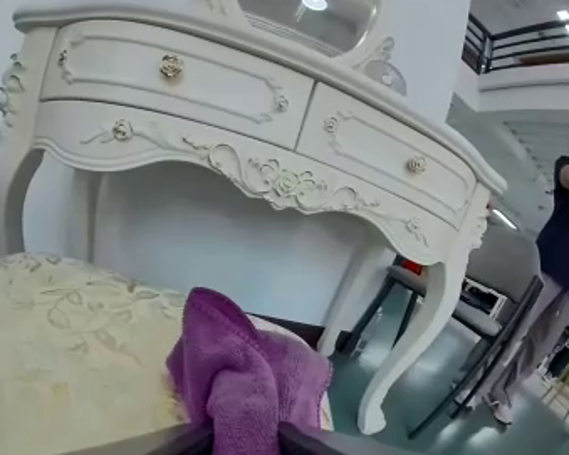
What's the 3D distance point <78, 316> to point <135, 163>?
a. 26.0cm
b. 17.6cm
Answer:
a
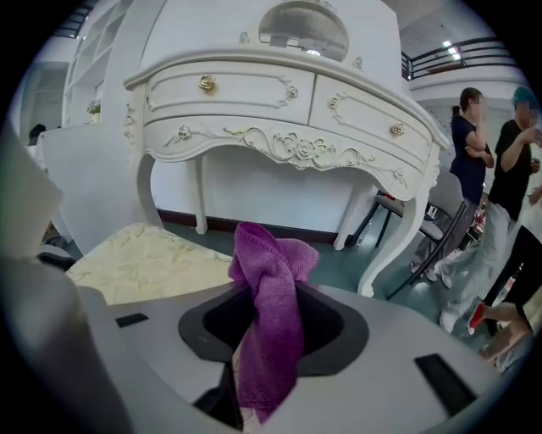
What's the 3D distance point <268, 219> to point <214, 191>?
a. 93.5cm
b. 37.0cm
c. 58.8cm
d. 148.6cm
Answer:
b
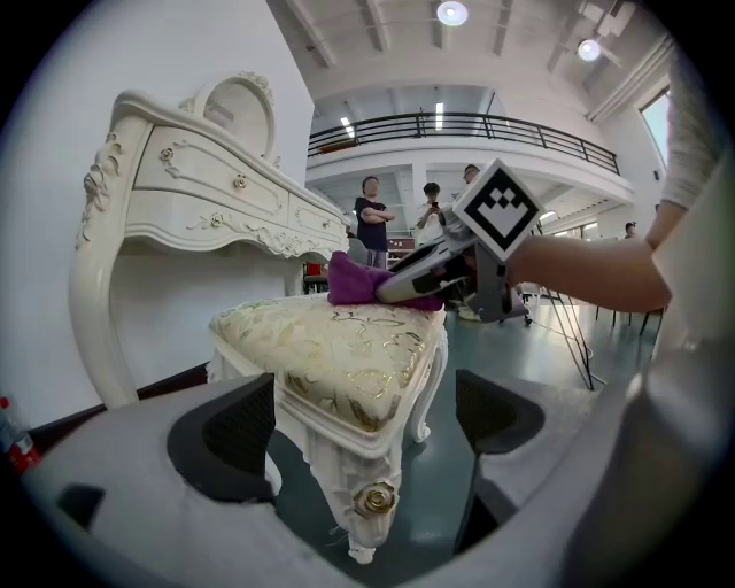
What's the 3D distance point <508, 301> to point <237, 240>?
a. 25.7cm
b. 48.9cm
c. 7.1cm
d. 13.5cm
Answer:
b
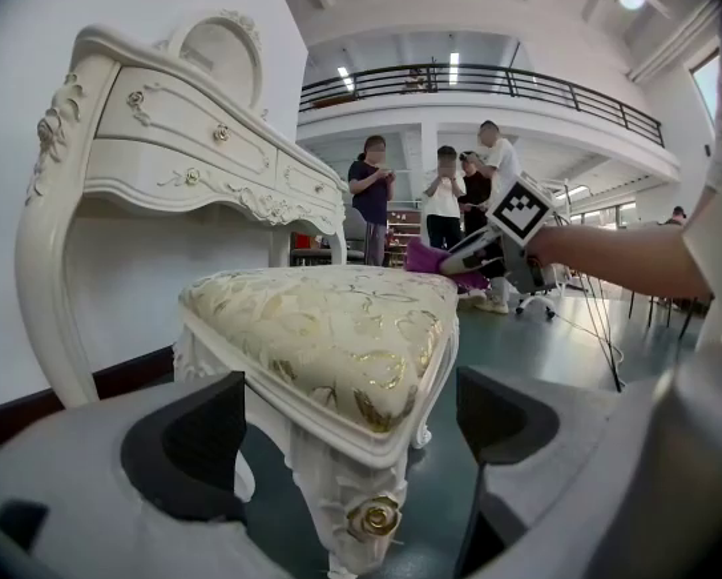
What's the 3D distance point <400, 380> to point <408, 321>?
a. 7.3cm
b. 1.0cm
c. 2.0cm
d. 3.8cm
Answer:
d
